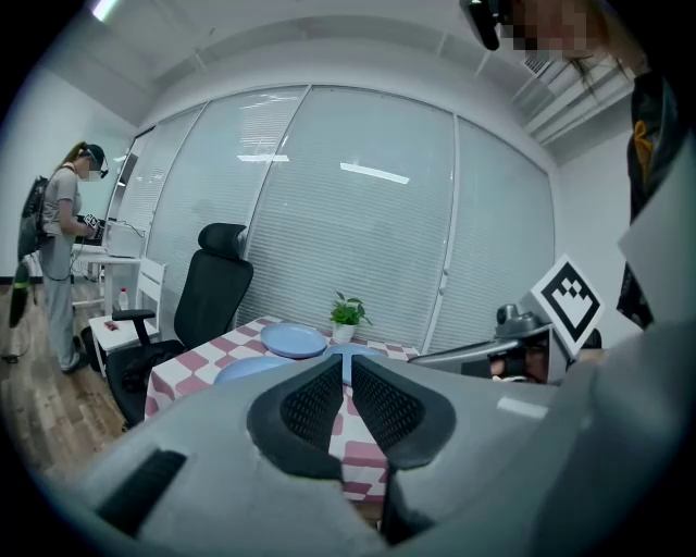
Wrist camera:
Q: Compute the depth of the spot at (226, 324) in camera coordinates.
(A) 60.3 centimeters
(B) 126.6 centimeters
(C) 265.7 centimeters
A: (A)
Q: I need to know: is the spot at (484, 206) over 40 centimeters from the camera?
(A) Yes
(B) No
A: (A)
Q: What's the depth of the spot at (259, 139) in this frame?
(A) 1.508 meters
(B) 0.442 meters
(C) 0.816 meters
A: (C)
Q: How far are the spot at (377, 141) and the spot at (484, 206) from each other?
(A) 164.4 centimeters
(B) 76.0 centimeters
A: (B)
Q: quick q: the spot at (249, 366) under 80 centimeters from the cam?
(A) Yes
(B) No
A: (A)
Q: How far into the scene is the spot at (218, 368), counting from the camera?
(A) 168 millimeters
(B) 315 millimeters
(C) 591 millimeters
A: (B)
